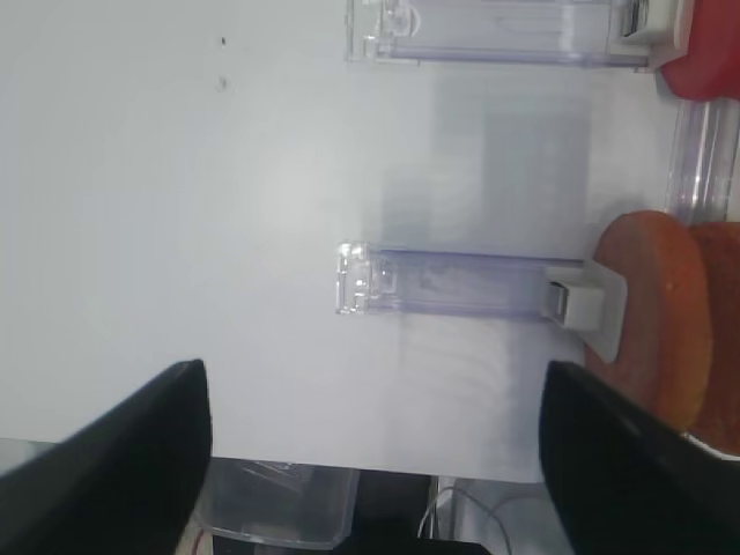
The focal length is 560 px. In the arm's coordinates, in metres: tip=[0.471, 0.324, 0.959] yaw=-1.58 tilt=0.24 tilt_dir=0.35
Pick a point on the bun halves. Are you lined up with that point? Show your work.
Bun halves: pixel (653, 318)
Where the gripper would land: (398, 252)
Gap right in the image ≈ 0.096 m
Gap up in the image ≈ -0.011 m
Image right, in the arm's axes = (cos(yaw), sin(yaw)) = (cos(-1.58), sin(-1.58)) = (-0.009, -1.000)
Image up, in the arm's axes = (-sin(yaw), cos(yaw)) = (1.000, -0.009)
Move = gap right · image right + gap up · image up = 0.096 · (-0.009, -1.000) + (-0.011) · (1.000, -0.009) = (-0.012, -0.096) m
Target = tip + move = (0.471, 0.324) + (-0.012, -0.096) = (0.459, 0.228) m
Length of the move = √((-0.012)² + (-0.096)²) = 0.097 m
Lined up (within 0.02 m)? 0.097 ≥ 0.02, so no
